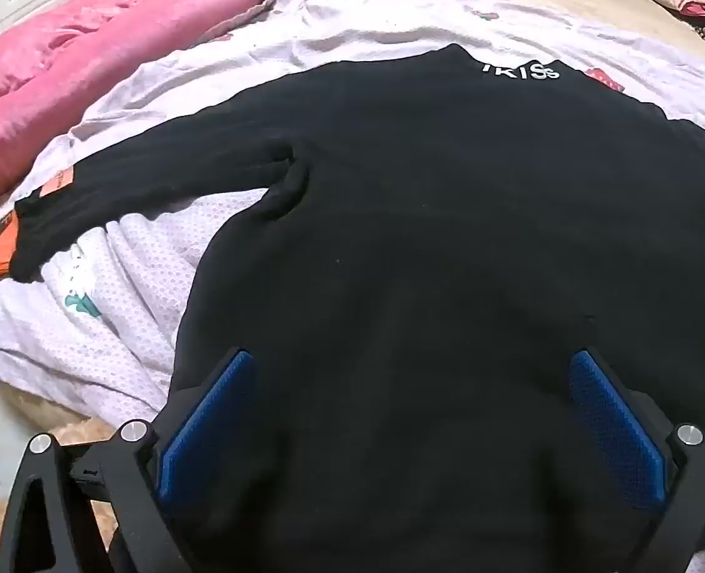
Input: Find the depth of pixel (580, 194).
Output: It's roughly 0.224 metres from the lens.
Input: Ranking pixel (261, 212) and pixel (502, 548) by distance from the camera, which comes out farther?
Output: Pixel (261, 212) is more distant.
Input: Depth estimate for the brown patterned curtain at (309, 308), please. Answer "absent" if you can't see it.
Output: absent
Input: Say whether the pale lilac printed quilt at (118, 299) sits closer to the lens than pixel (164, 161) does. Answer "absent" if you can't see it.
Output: Yes.
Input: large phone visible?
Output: No.
